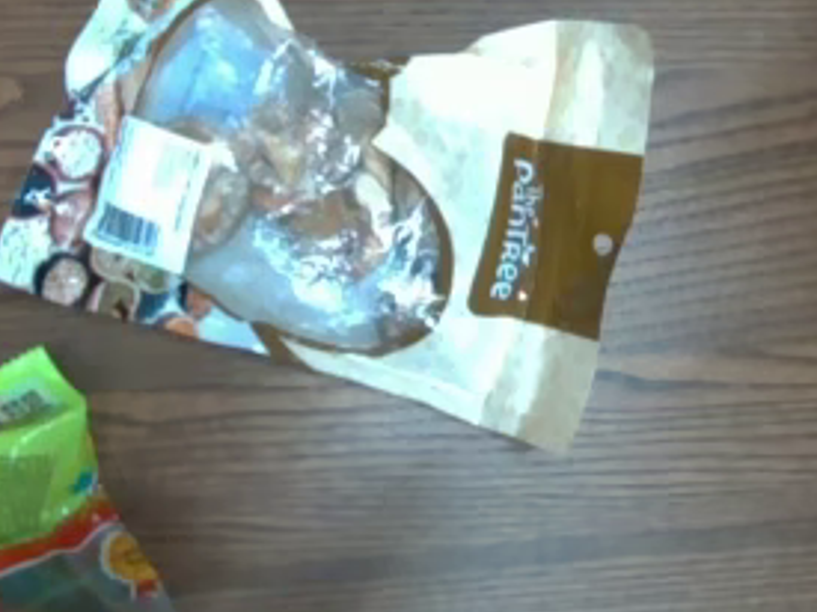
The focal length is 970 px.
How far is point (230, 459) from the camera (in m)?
0.372
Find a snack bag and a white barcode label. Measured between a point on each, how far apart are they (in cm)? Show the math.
Snack bag: pixel (343, 218), depth ≈ 35.5 cm
White barcode label: pixel (138, 230), depth ≈ 34.4 cm
Gap in the image plane ≈ 7.2 cm
Depth gap = 35.5 − 34.4 = 1.1 cm
Distance = √(gap in the image plane² + depth gap²) = √(7.2² + 1.1²) = 7.3 cm
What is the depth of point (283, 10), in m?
0.356
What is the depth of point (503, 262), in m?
0.366
